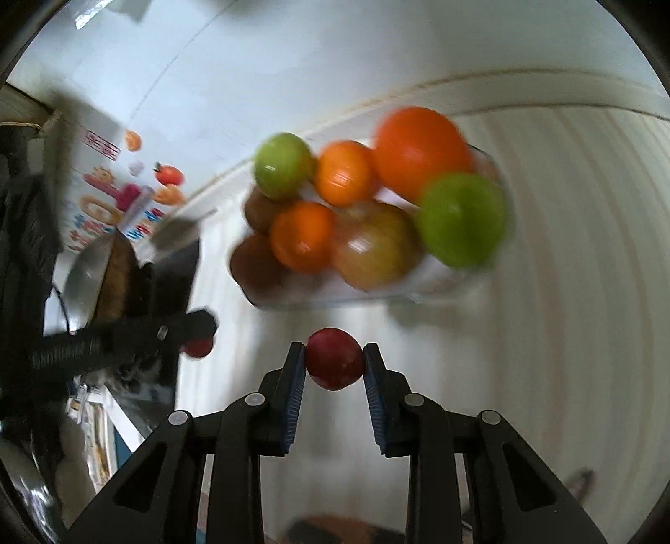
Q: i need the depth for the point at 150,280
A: 14.5 in
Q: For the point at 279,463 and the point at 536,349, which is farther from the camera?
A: The point at 279,463
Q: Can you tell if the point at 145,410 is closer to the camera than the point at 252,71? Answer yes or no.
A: No
